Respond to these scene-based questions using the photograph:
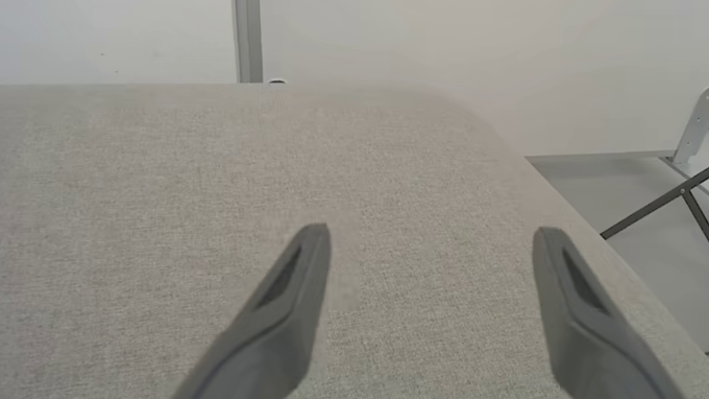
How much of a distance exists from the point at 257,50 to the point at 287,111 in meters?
0.365

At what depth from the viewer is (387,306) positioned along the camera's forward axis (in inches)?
11.27

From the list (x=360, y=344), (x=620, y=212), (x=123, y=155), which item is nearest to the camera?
(x=360, y=344)

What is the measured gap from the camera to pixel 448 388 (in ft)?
0.824

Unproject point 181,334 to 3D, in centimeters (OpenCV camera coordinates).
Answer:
(-8.0, 6.3, 26.3)

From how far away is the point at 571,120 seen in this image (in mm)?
996

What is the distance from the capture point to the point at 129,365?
9.82 inches

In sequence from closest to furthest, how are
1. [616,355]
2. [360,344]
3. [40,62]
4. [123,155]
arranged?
[616,355], [360,344], [123,155], [40,62]

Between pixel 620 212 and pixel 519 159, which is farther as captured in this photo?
pixel 620 212

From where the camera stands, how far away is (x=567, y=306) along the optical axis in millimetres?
80

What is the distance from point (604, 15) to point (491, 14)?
0.218m

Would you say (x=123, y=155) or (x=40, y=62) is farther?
(x=40, y=62)

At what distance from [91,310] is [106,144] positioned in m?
0.156

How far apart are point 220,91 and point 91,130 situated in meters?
0.125

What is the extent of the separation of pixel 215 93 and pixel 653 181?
1.103m

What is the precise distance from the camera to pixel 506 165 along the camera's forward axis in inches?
17.33

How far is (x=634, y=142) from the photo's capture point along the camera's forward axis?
41.42 inches

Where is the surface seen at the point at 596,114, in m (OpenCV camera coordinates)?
(0.493, -0.171, 0.993)

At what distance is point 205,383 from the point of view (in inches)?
3.07

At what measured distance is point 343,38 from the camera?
819 mm

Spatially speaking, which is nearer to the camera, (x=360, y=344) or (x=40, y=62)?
(x=360, y=344)

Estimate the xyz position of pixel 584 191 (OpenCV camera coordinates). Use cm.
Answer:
(52.5, -1.4, 113.1)

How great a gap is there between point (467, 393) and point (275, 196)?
0.574ft
